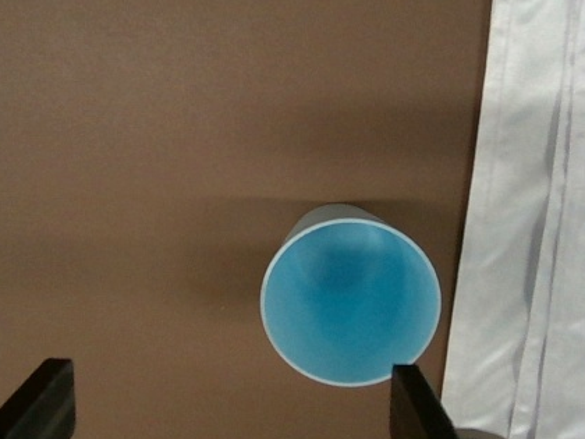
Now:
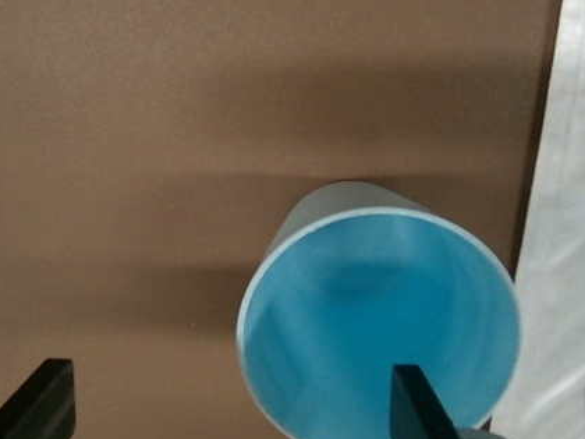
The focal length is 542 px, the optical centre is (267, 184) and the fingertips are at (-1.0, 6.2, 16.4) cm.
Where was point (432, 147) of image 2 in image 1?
[396, 179]
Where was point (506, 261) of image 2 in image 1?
[447, 264]
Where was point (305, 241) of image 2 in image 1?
[305, 240]
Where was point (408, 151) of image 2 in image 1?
[379, 181]
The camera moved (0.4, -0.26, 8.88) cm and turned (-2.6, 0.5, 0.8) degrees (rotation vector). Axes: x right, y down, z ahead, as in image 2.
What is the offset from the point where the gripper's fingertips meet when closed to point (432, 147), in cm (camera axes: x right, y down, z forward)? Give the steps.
In image 1: (396, 179)
Lens distortion: small
Without the rotation = (396, 179) rotated by (2.6, -0.5, -0.8) degrees = (391, 153)
Shift in x = 391 - 432 = -41 px
Pixels from centre = 391 - 267 = 124 px
Depth = (focal length * move right - pixels from centre * move ahead) / shift = (542 * 0.4 - 124 * 8.88) / (-41) = (216.8 - 1101.12) / (-41) = -884.32 / (-41) = 21.6 cm
Right of the camera = (x - centre x) * depth / focal length = (432 - 267) * 21.6 / 542 = 6.6 cm
Down from the camera = (y - centre y) * depth / focal length = (147 - 184) * 21.6 / 542 = -1.5 cm
From the fingertips = (right, down, depth) - fingertips = (6.6, -1.5, 21.6) - (-1.0, 6.2, 16.4) = (7.6, -7.7, 5.2) cm
Between the fingers? no
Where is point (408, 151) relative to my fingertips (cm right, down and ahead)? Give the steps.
In image 1: (379, 181)
Lens distortion: small
Without the rotation = (379, 181) rotated by (2.6, -0.5, -0.8) degrees = (374, 155)
Shift in x = 374 - 408 = -34 px
Pixels from centre = 374 - 267 = 107 px
Depth = (focal length * move right - pixels from centre * move ahead) / shift = (542 * 0.4 - 107 * 8.88) / (-34) = (216.8 - 950.16) / (-34) = -733.36 / (-34) = 21.6 cm
Right of the camera = (x - centre x) * depth / focal length = (408 - 267) * 21.6 / 542 = 5.6 cm
Down from the camera = (y - centre y) * depth / focal length = (151 - 184) * 21.6 / 542 = -1.3 cm
From the fingertips = (right, down, depth) - fingertips = (5.6, -1.3, 21.6) - (-1.0, 6.2, 16.4) = (6.6, -7.5, 5.2) cm
Between the fingers? no
